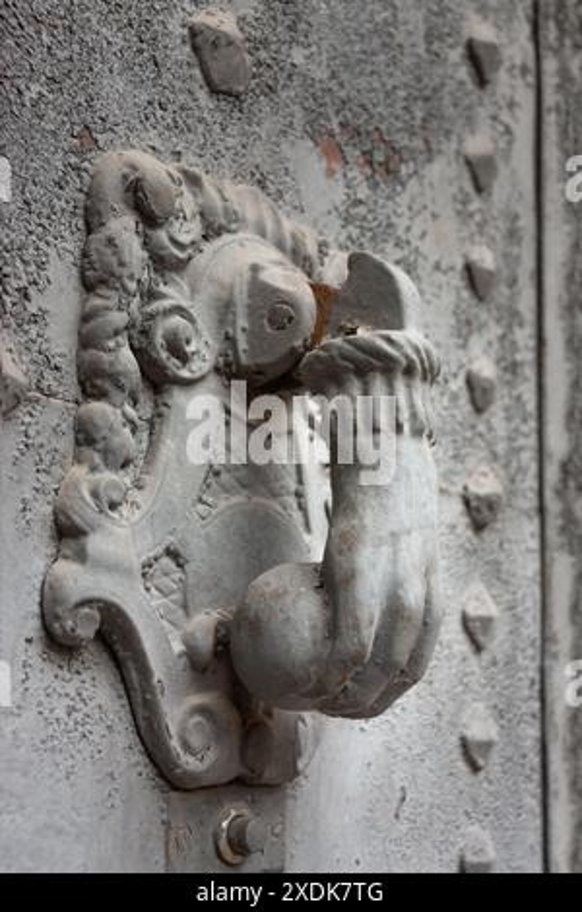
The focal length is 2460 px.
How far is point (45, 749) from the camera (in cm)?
64.8
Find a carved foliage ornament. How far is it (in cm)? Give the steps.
Location: (218, 524)
Edges: (194, 169), (270, 781)
Size in the image = √((270 − 194)² + (781 − 169)²) = 617 px
Actual size ≈ 17.0 cm
Depth = focal length × actual size ÷ size in the image = 2460 × 17.0 ÷ 617 = 67.8 cm
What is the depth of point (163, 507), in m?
0.682
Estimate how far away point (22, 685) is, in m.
0.643
